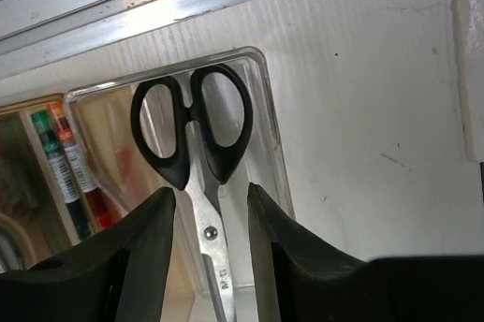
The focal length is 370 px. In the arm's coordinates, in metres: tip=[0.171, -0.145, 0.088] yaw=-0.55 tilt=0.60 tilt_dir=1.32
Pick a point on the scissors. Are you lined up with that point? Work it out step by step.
Scissors: pixel (181, 168)
Where the gripper would land if lowered vertically: (229, 161)
Offset right in the picture ≈ -0.023 m
Offset up in the picture ≈ -0.002 m
Picture right, in the arm's axes = (cos(yaw), sin(yaw)) = (cos(-0.55), sin(-0.55)) = (0.853, -0.523)
Picture up, in the arm's axes = (-sin(yaw), cos(yaw)) = (0.523, 0.853)
Move = offset right × picture right + offset up × picture up = -0.023 × (0.853, -0.523) + (-0.002) × (0.523, 0.853) = (-0.021, 0.010) m
Goal = tip + move = (0.171, -0.145) + (-0.021, 0.010) = (0.150, -0.135) m
Distance to move = √((-0.021)² + 0.010²) = 0.023 m
Lined up (within 0.02 m)? 0.023 ≥ 0.02, so no
